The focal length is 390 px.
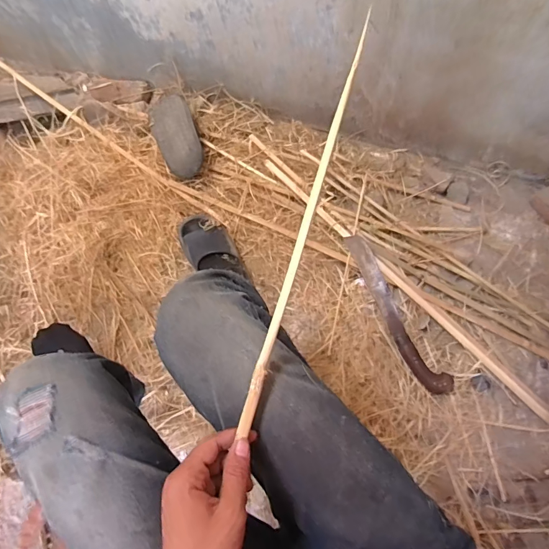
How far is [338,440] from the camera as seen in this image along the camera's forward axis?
401mm

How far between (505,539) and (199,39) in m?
1.335

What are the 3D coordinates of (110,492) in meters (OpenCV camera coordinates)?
(-0.151, 0.200, 0.354)

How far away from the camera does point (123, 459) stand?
367 millimetres

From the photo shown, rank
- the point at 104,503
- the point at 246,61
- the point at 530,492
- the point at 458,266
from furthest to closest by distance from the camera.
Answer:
1. the point at 246,61
2. the point at 458,266
3. the point at 530,492
4. the point at 104,503

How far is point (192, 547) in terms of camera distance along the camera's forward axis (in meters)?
0.305

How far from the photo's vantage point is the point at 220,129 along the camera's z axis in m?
1.119

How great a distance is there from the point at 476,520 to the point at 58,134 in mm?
1355

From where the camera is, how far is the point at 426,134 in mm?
1040

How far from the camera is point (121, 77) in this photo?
4.099ft

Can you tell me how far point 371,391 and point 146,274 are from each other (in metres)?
0.609

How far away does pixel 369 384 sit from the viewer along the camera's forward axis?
0.818m

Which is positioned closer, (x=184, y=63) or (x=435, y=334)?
(x=435, y=334)

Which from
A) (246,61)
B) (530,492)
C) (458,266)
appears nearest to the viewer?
(530,492)

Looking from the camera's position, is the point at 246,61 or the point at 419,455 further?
the point at 246,61

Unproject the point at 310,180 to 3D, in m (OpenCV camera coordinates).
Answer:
(0.097, -0.255, 1.048)

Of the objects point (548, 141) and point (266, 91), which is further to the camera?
point (266, 91)

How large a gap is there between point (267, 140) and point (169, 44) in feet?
1.213

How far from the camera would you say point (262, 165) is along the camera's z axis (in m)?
1.067

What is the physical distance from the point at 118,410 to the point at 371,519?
0.281m

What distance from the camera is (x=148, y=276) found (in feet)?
3.204

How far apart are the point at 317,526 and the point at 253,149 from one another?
0.924m

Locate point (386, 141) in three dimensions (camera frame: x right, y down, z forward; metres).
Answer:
(0.324, -0.384, 1.115)
